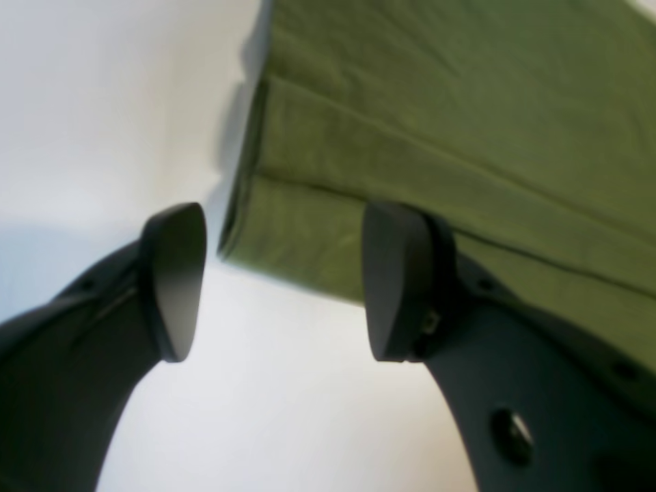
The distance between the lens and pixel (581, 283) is 25.9 cm.
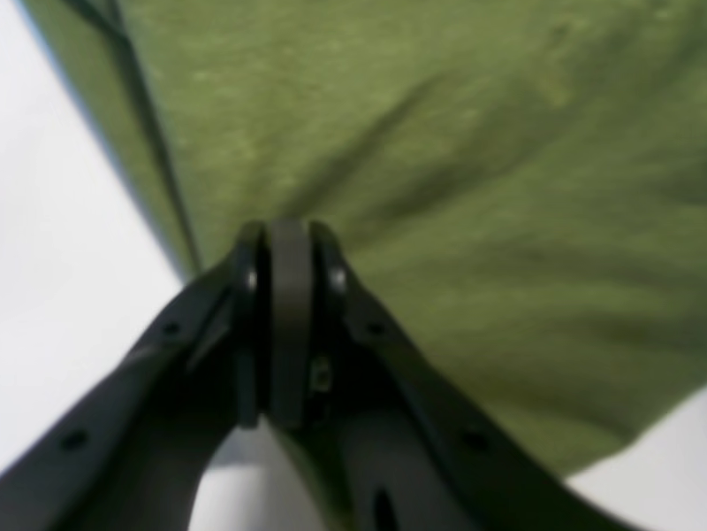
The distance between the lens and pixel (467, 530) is 5.4 cm.
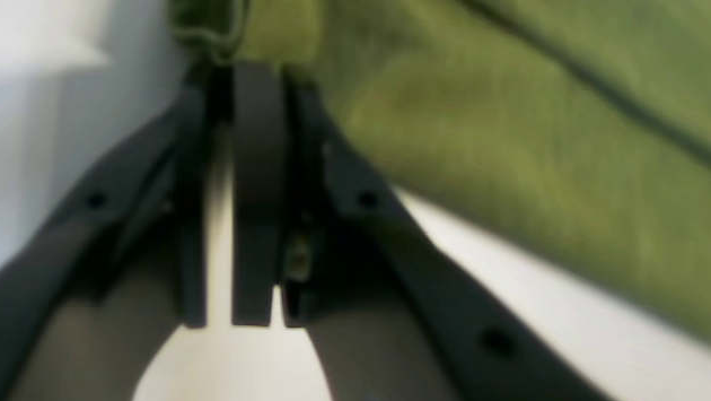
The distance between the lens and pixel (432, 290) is 7.2 cm.
